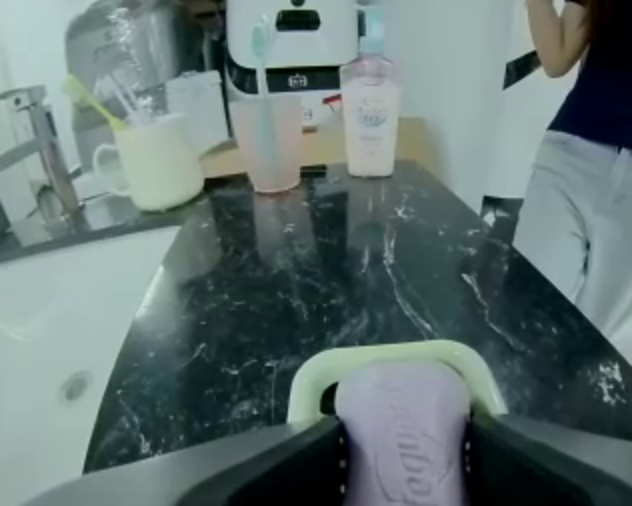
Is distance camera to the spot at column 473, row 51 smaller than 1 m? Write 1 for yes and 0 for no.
1
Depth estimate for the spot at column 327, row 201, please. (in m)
The depth is 0.321 m.
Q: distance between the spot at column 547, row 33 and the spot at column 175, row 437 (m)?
approx 0.748 m
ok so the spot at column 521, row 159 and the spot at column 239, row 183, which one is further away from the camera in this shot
The spot at column 521, row 159 is the farther one.
